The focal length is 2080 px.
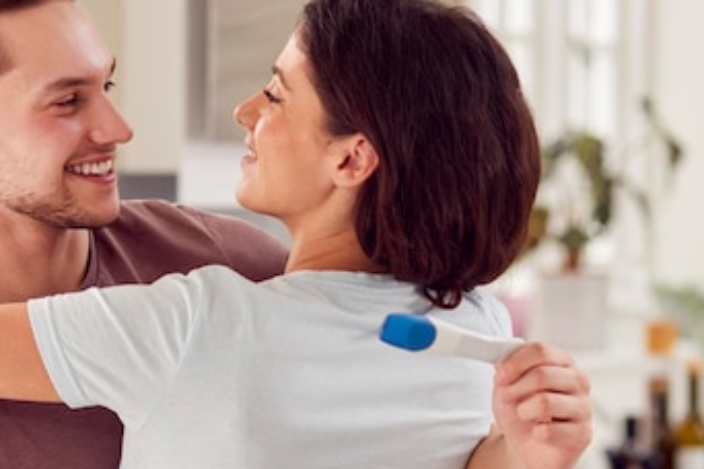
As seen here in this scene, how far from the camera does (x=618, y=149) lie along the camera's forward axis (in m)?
5.19

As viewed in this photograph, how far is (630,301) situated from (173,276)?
3.67m

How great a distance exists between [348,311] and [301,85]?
194mm

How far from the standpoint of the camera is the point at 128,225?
79.9 inches

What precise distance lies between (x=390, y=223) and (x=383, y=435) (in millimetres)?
167

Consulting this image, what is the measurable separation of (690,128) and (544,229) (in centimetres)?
110

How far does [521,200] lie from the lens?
5.47 ft

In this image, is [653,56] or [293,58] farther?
[653,56]

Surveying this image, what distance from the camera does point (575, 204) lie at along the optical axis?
15.3ft

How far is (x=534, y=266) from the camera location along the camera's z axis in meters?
4.53

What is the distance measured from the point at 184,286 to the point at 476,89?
0.27 m

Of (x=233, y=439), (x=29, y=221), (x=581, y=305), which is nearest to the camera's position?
(x=233, y=439)

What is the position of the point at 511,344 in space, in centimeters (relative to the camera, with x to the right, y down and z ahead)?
(12, 8, 157)

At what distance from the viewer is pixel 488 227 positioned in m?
1.64

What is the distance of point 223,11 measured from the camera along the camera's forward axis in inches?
125

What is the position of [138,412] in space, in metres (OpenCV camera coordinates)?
(-0.16, 0.14, 1.59)

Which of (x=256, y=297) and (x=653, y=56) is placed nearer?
(x=256, y=297)

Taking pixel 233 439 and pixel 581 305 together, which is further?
pixel 581 305

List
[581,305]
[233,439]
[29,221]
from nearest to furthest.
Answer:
1. [233,439]
2. [29,221]
3. [581,305]

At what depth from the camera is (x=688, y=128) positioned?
5.24 m

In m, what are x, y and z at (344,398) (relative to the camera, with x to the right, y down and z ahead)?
(-0.01, 0.13, 1.59)

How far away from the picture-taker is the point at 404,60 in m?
1.62

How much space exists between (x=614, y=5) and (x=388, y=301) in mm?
3674
